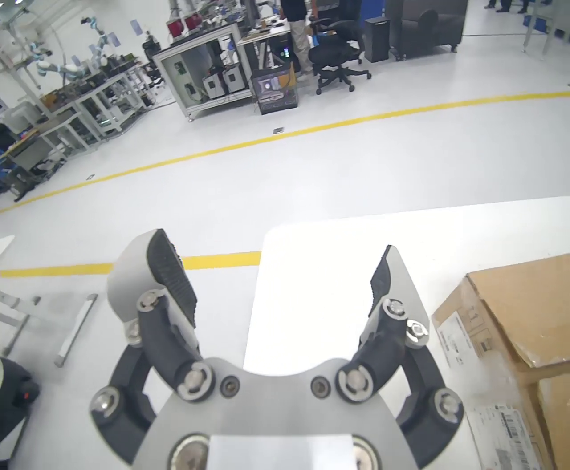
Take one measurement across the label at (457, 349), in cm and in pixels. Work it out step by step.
True span ~ 7.0 cm
Edge pixels: (445, 320), (466, 368)
Span in pixels = sqrt((466 - 445)**2 + (368 - 320)**2) = 52 px
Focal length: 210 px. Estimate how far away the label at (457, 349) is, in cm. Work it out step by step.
Depth = focal length * true span / span in pixels = 210 * 7.0 / 52 = 28.3 cm
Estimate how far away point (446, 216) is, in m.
0.485
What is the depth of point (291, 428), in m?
0.051
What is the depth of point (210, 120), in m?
2.884
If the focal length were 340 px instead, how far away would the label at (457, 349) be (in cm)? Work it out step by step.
Depth = focal length * true span / span in pixels = 340 * 7.0 / 52 = 45.8 cm
